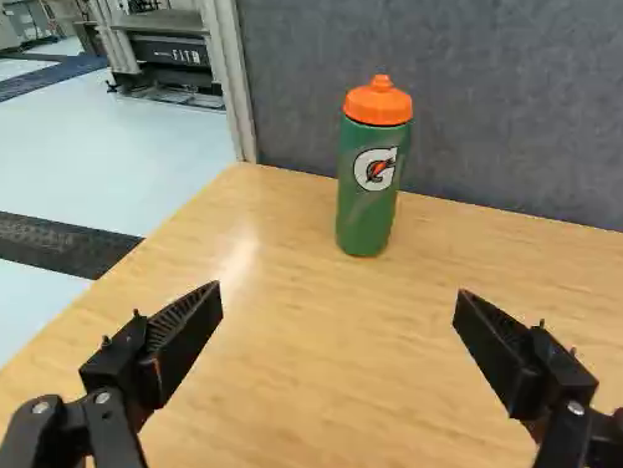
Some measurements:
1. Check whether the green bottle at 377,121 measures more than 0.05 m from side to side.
yep
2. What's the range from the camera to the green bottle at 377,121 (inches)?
11.2 in
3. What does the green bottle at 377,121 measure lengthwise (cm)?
21.6 cm
